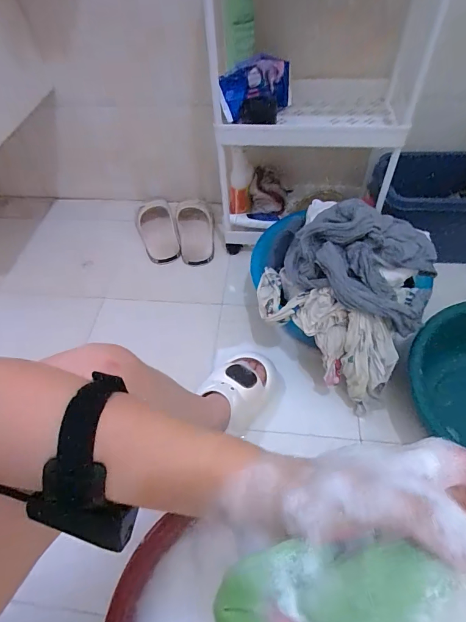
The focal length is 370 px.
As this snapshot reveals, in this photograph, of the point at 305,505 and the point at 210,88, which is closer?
the point at 305,505

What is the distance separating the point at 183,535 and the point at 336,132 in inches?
29.26

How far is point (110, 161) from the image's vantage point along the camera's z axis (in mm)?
1153

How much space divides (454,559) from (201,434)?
13.3 cm

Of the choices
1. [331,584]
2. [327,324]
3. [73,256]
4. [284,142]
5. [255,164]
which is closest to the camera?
[331,584]

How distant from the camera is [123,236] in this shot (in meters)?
1.04

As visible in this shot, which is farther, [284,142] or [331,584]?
[284,142]

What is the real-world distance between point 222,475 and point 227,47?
33.29 inches

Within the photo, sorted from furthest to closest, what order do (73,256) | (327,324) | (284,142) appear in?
(73,256), (284,142), (327,324)

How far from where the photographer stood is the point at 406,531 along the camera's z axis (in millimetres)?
155

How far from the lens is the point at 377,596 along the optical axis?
15.5 centimetres

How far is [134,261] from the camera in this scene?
98.4 centimetres

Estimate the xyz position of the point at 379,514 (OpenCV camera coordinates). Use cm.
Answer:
(6.3, 8.8, 16.0)

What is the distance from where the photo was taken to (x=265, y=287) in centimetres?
71.8

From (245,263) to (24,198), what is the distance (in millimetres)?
806

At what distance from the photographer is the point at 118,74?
0.85 meters

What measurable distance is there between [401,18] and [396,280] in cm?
47.4

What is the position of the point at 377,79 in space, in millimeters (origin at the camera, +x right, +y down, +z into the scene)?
(310, -495, 788)

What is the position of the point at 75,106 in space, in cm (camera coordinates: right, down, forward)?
(-40.7, -53.0, 96.0)

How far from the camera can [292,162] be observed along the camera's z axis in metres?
0.93

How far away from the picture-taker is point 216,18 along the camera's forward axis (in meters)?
0.69

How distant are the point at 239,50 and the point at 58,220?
70.6 cm
